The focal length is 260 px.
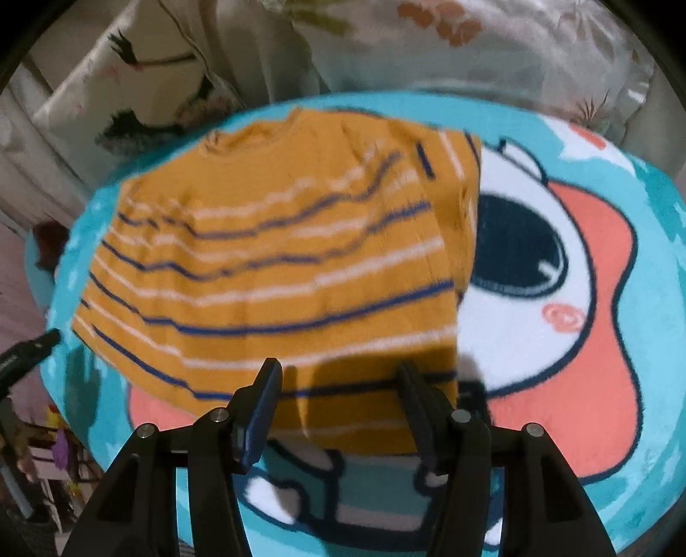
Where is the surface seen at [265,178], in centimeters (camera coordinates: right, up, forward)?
(-6.8, 10.7, 22.2)

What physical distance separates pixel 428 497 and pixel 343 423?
0.238 ft

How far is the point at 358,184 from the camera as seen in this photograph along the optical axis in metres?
0.18

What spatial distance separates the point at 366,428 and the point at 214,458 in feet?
0.29

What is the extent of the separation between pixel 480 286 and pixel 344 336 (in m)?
0.10

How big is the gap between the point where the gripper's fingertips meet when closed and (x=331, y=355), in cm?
1.3

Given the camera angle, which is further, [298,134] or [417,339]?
[298,134]

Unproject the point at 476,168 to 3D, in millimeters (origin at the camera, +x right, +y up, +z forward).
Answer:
(102, 93, 161)

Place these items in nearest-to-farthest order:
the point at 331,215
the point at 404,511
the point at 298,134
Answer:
1. the point at 404,511
2. the point at 331,215
3. the point at 298,134

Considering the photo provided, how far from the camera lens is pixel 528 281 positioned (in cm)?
14.8

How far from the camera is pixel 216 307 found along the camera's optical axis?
176 mm

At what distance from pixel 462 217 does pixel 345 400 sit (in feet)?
0.43

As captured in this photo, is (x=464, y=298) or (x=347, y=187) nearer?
(x=464, y=298)

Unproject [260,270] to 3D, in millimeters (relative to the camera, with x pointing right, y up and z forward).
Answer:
(-55, 16, 179)

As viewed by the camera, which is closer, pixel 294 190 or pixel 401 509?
pixel 401 509

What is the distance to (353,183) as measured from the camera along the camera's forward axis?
0.19 meters

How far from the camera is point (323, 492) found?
128 millimetres

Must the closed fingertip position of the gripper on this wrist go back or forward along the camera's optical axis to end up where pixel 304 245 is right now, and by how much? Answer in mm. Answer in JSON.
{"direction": "forward", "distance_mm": 48}

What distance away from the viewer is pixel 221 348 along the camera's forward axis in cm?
16.4

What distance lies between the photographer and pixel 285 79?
0.975 ft

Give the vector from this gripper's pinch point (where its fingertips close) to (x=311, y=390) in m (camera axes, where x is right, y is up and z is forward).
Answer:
(-0.017, -0.017, 0.010)

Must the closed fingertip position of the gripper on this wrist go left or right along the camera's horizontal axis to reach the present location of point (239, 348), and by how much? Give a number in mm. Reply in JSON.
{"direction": "left", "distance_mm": 66}

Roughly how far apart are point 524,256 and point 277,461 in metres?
0.22

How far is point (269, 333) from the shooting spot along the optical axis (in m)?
0.16

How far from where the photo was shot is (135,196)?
0.28 metres

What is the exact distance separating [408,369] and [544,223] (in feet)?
0.56

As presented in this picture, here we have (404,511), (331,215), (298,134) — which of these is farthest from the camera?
(298,134)
